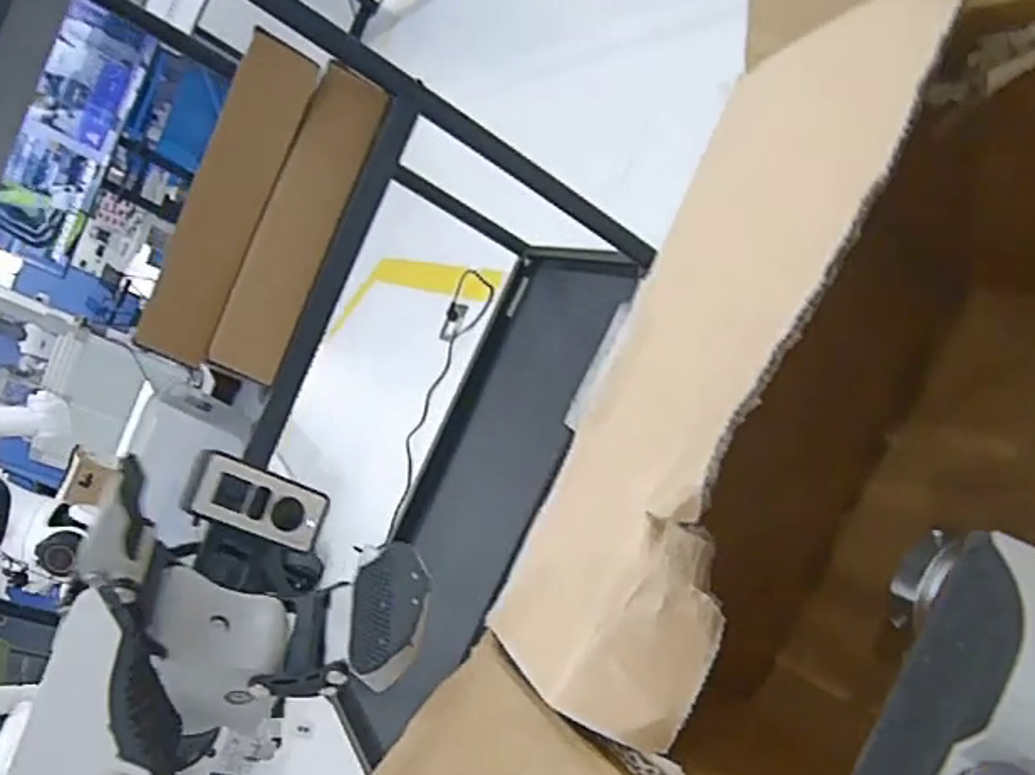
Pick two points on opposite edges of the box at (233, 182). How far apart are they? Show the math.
True size: about 29.2 cm
Edges: (164, 353), (289, 47)
Apparent size = sqrt((289 - 164)^2 + (353 - 47)^2) = 331 px
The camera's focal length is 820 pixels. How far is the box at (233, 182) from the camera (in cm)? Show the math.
Depth = focal length * true size / apparent size = 820 * 29.2 / 331 = 72.3 cm
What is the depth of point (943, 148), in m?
0.274
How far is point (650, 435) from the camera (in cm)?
26.1
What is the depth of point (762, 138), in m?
0.267
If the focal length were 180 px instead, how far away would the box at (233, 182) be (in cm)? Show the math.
Depth = focal length * true size / apparent size = 180 * 29.2 / 331 = 15.9 cm
